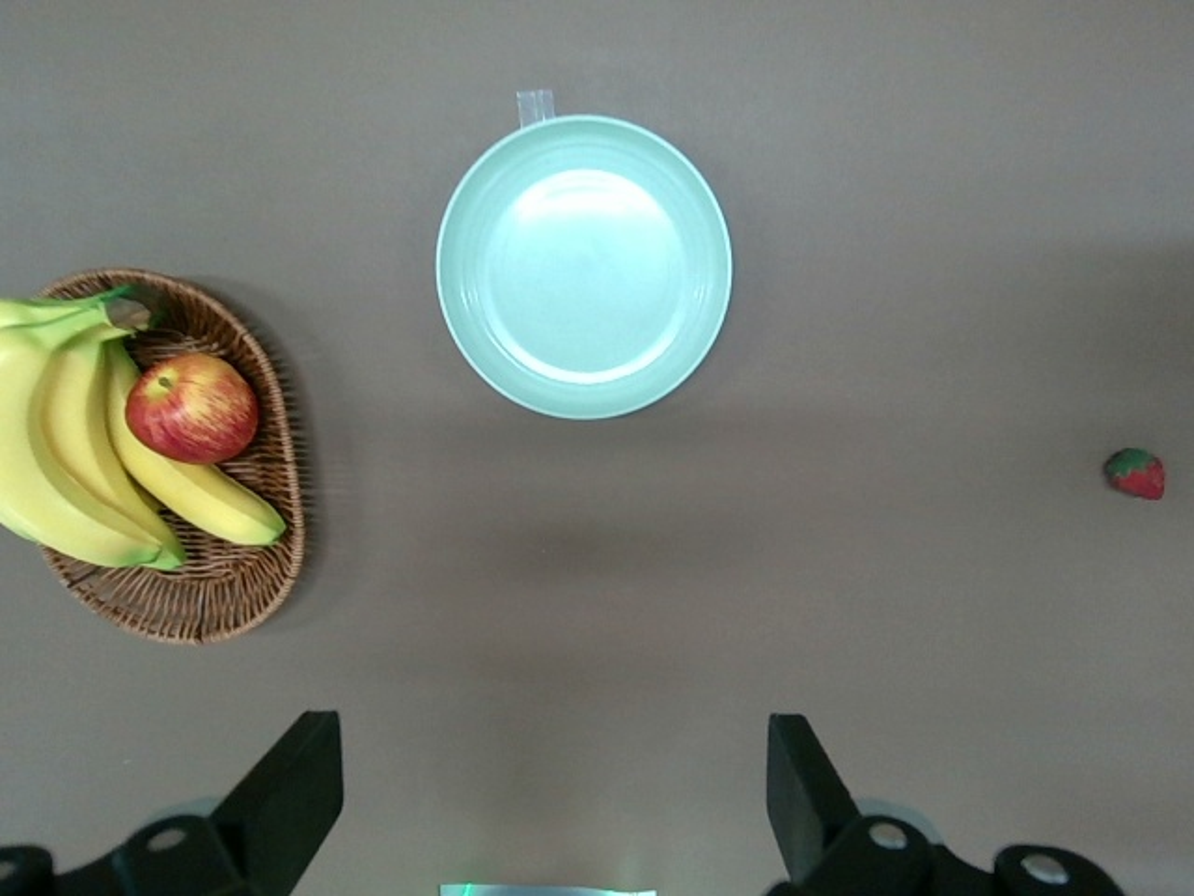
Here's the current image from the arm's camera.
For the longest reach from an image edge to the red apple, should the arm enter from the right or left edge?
Right.
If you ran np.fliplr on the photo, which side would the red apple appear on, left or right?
Right.
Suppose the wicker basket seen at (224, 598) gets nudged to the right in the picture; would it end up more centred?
Yes.
